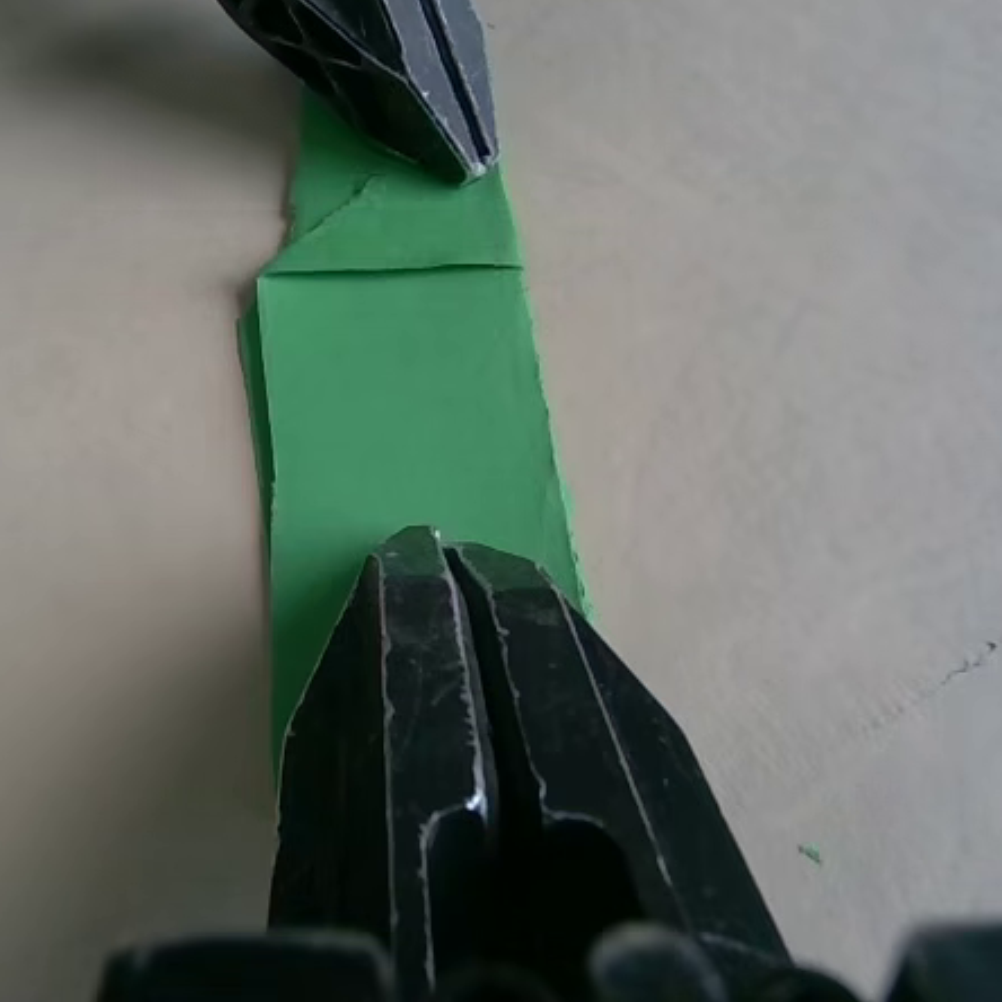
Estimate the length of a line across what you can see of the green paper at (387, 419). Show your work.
True size ≈ 3.9 cm
Endpoints: (256, 430), (544, 406)
Size in the image = √((544 - 256)² + (430 - 406)²) = 289 px
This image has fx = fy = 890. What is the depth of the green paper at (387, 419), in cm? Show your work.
Distance from the camera = focal length × true size / size in the image = 890 × 3.9 / 289 = 12.0 cm
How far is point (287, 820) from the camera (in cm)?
6.2
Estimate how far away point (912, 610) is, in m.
0.105
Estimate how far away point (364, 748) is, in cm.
6.2
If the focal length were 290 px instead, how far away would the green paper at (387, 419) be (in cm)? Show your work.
Distance from the camera = focal length × true size / size in the image = 290 × 3.9 / 289 = 3.9 cm
